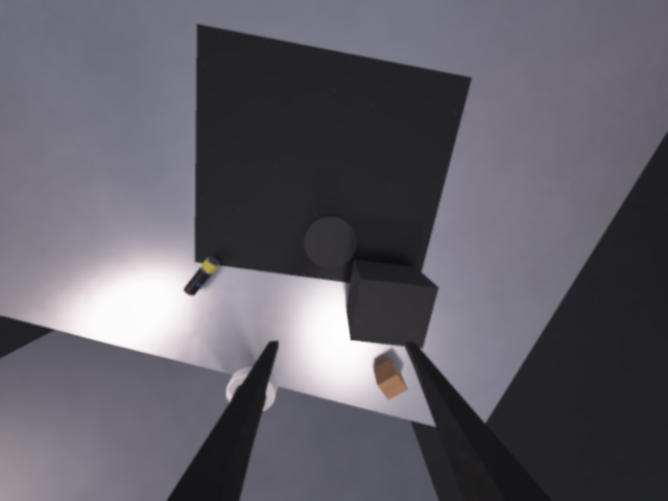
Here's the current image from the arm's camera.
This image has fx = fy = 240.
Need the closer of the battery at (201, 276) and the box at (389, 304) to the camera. box
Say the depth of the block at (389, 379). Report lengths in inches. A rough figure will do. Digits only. 16
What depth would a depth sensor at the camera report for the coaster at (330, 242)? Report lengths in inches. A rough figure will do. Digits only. 15
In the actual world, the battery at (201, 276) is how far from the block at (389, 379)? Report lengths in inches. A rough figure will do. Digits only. 14
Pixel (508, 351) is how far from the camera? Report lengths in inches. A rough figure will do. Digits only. 18
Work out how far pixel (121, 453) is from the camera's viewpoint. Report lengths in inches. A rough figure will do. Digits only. 18
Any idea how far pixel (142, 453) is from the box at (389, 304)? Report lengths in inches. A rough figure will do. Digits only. 22
